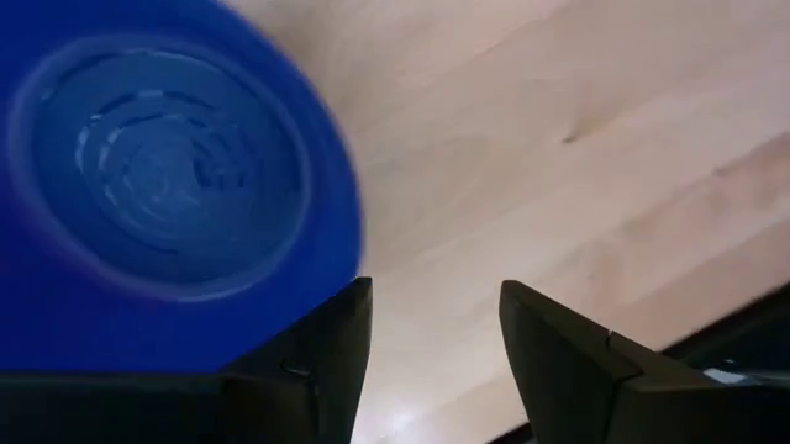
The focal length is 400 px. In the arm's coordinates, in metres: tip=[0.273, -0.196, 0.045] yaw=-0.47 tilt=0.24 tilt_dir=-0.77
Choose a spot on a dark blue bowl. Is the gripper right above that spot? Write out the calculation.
Dark blue bowl: at (182, 232)
Going straight down, the gripper lands at: (392, 217)
Gap right in the image ≈ -0.077 m
Gap up in the image ≈ 0.002 m
Image right, in the arm's axes = (cos(yaw), sin(yaw)) = (cos(-0.47), sin(-0.47)) = (0.892, -0.453)
Image up, in the arm's axes = (-sin(yaw), cos(yaw)) = (0.453, 0.892)
Move = gap right * image right + gap up * image up = -0.077 * (0.892, -0.453) + 0.002 * (0.453, 0.892) = (-0.068, 0.037) m
Target = tip + move = (0.273, -0.196) + (-0.068, 0.037) = (0.205, -0.159) m
Length of the move = sqrt((-0.068)^2 + 0.037^2) = 0.077 m
Lined up (within 0.02 m)? 0.077 >= 0.02, so no
